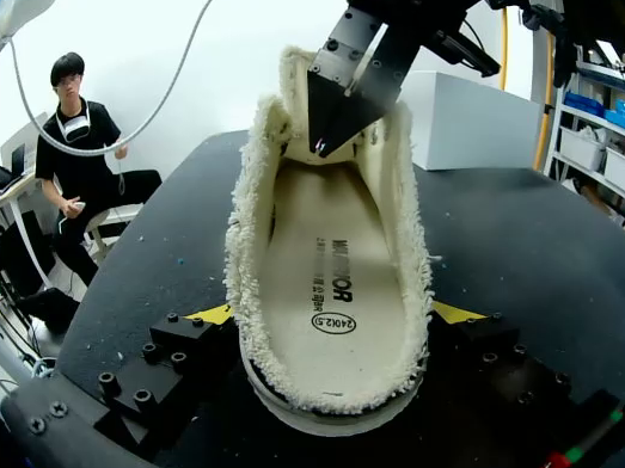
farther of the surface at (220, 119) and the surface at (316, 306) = The surface at (220, 119).
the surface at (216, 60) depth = 105.3 centimeters.
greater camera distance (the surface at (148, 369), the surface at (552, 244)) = The surface at (552, 244).
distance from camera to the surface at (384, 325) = 8.6 centimeters.
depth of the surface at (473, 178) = 29.5 centimeters.
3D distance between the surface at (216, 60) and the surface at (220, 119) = 35.1 centimeters.
